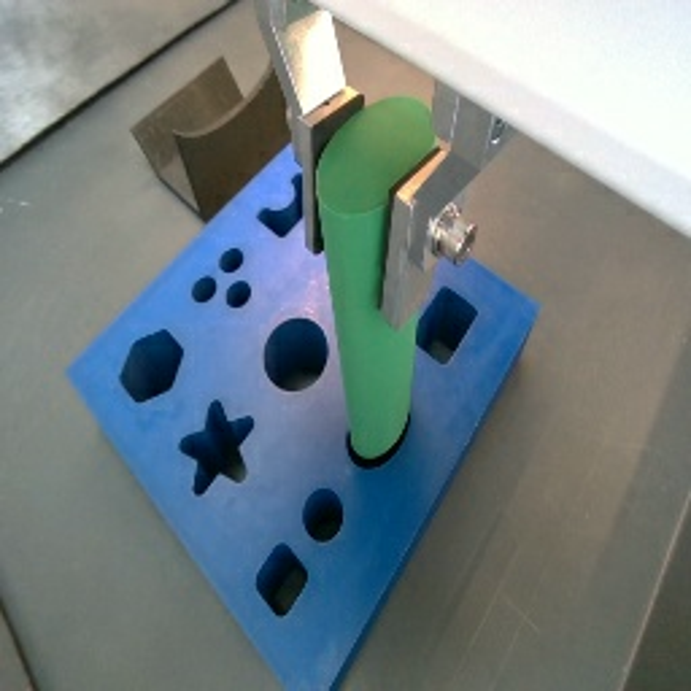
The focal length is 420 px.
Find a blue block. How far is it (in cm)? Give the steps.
Location: (238, 441)
Endpoints: (120, 318), (435, 507)
Apparent size = √((435 − 120)² + (507 − 318)²) = 367 px
Actual size ≈ 23.6 cm
Depth = focal length × actual size / apparent size = 420 × 23.6 / 367 = 27.0 cm
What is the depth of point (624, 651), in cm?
24.3
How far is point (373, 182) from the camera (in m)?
0.124
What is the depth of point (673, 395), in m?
0.305
